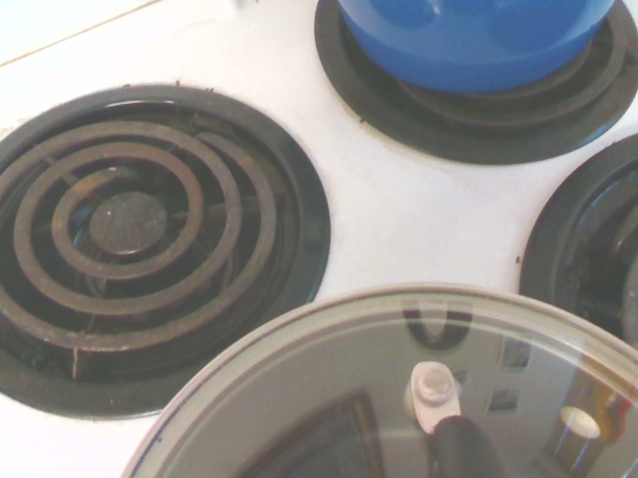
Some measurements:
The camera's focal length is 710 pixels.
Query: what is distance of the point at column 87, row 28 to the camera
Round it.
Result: Roughly 41 cm
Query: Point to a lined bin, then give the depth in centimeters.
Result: Can't see any lined bin
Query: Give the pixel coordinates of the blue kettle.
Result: column 477, row 22
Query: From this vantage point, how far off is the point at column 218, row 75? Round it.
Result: Roughly 39 cm
